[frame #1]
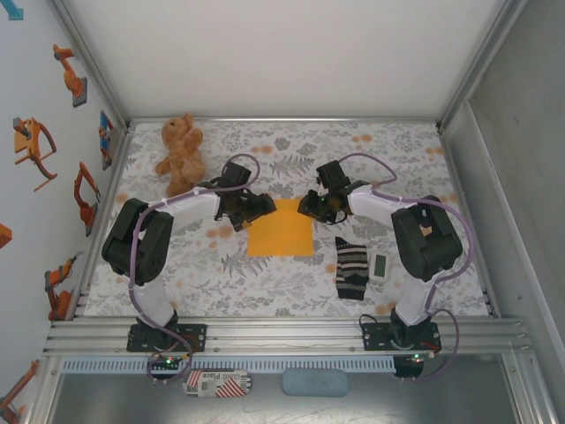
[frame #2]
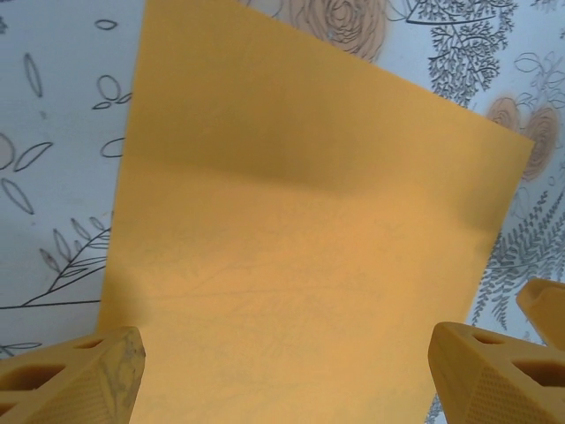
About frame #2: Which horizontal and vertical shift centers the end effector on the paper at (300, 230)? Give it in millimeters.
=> right by 5 mm and up by 13 mm
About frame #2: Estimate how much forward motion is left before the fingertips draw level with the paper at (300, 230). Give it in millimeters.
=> 39 mm
